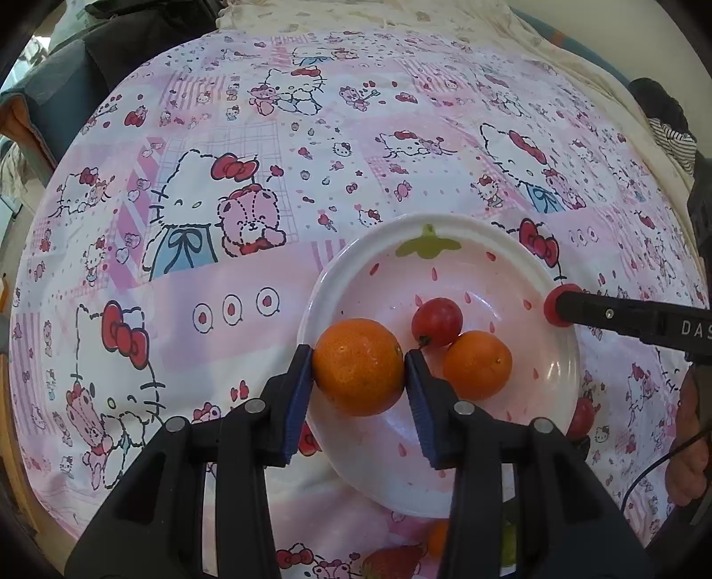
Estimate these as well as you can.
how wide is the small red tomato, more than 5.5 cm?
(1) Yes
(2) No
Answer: 2
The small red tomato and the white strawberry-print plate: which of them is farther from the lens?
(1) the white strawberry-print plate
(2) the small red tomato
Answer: 1
